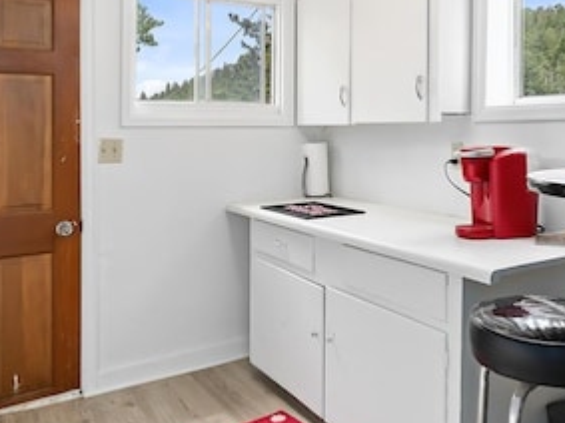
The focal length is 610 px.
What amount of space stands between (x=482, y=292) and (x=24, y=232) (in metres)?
2.04

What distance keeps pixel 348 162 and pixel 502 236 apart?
1.40 metres

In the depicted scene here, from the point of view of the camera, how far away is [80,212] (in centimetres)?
302

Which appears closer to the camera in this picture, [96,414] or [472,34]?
[472,34]

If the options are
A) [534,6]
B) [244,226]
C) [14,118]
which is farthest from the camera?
[244,226]

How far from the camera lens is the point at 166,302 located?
327cm

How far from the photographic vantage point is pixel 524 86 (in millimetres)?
2325

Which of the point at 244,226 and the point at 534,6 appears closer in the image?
the point at 534,6

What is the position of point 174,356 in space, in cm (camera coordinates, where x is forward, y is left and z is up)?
(331, 52, -71)

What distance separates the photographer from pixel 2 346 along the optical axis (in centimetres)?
295

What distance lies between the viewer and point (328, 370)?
2.50m

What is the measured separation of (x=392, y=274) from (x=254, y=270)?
1.12 m

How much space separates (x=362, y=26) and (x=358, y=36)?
0.17 ft

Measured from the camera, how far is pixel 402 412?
82.7 inches

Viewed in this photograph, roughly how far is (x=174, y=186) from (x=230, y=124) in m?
0.43

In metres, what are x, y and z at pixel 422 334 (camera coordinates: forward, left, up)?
(1.97, -0.46, -0.39)

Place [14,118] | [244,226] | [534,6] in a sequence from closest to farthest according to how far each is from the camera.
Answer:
[534,6]
[14,118]
[244,226]

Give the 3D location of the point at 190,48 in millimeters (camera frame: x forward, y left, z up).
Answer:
(3238, 474, 869)

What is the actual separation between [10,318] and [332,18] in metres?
2.00

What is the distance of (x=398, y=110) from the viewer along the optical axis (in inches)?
99.3

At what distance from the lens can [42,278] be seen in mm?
2994

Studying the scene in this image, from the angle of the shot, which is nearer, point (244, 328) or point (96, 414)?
point (96, 414)

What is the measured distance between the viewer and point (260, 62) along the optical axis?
339 cm
